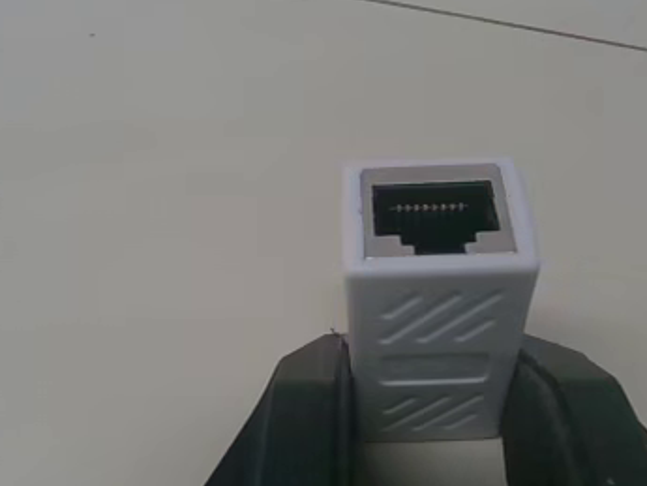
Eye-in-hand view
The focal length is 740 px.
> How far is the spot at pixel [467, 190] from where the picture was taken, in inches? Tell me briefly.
About 3.2 inches.
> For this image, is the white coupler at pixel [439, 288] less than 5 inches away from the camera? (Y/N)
Y
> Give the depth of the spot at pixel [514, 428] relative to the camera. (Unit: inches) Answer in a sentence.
Its depth is about 3.3 inches.
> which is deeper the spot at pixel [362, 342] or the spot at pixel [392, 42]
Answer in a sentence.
That's the spot at pixel [392, 42].
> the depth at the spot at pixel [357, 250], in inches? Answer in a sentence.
It's about 3.1 inches away.
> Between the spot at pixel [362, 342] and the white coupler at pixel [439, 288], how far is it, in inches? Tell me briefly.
Best guess: 0.5 inches.
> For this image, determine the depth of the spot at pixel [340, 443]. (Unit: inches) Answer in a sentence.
The depth is 2.7 inches.
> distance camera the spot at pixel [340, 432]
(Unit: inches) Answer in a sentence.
I'd say 2.7 inches.
